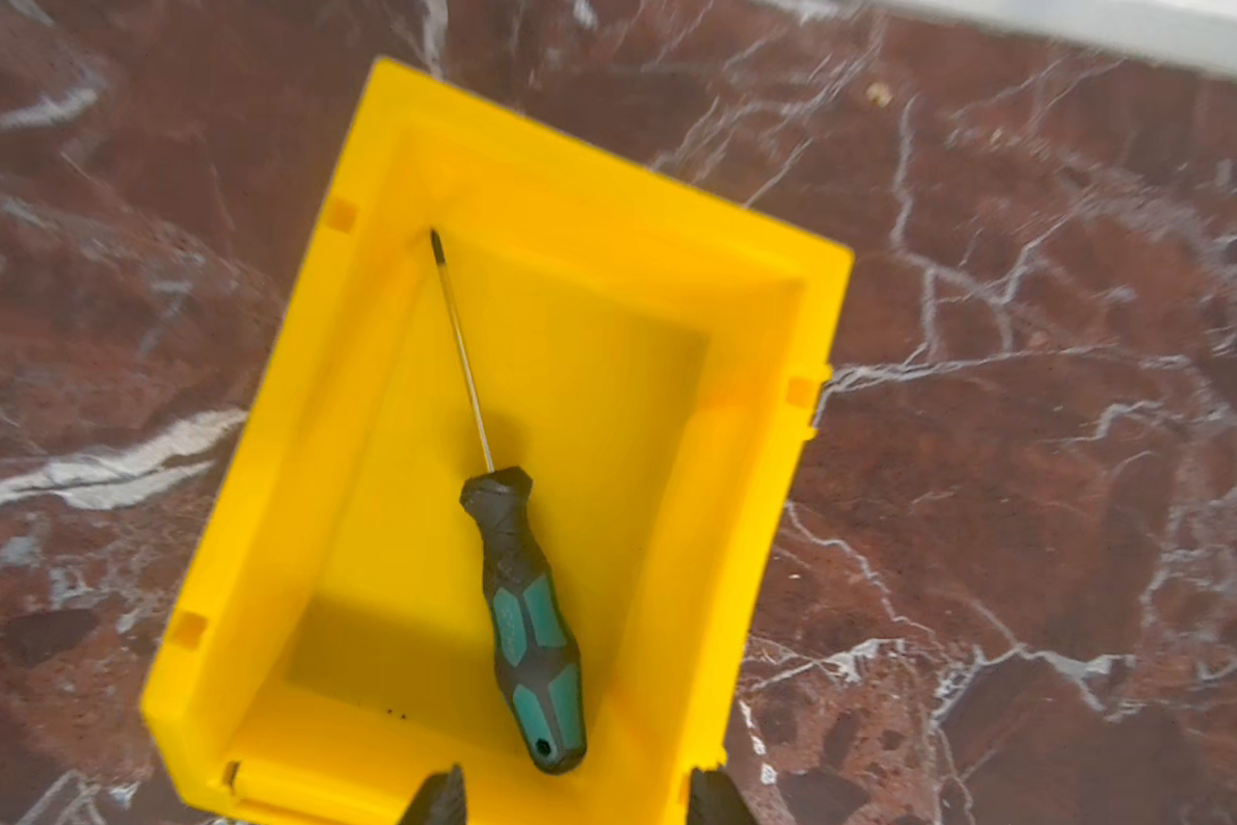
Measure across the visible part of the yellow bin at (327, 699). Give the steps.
Physical size ≈ 11.7 cm
Edges: (249, 418), (752, 604)
Size in the image = √((752 − 249)² + (604 − 418)²) = 536 px
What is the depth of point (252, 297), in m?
0.227
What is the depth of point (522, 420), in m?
0.231
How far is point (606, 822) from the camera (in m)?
0.186
